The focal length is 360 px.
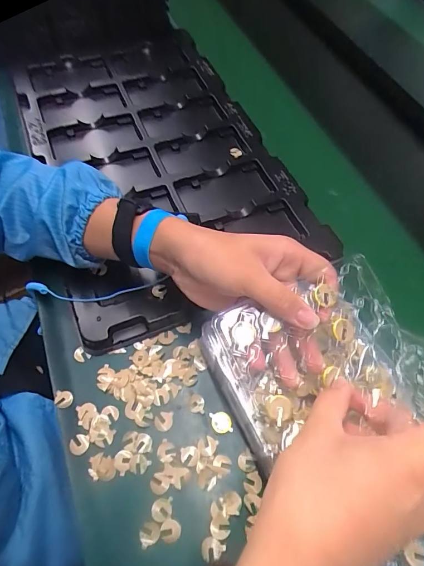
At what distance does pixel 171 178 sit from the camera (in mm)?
510

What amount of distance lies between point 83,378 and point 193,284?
160mm

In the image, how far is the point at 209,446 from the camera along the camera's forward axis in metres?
0.352

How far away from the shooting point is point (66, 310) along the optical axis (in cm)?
40.1

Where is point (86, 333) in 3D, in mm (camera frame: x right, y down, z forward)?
(-134, 54, 388)

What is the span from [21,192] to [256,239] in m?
0.249

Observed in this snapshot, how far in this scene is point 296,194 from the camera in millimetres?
498

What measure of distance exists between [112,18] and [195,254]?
1.837ft

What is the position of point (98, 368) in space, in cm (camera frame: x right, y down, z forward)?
(-12.1, 9.1, 38.5)

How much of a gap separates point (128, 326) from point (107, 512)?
175mm

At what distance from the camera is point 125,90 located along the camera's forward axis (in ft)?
1.922

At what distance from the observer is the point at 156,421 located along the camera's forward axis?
0.359 meters

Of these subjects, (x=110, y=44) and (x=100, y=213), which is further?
(x=110, y=44)

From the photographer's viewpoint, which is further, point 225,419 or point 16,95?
point 16,95

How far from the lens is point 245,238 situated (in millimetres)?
314

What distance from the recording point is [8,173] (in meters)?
0.390

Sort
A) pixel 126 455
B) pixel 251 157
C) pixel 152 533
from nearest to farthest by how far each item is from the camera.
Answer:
pixel 152 533
pixel 126 455
pixel 251 157

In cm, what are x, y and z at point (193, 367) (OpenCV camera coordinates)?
(-2.0, 9.1, 38.8)

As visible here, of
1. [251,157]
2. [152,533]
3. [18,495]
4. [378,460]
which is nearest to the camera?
[378,460]

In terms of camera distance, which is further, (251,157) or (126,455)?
(251,157)

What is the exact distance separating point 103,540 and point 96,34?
2.370ft

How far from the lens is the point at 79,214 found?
0.363m

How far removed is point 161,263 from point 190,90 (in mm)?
402
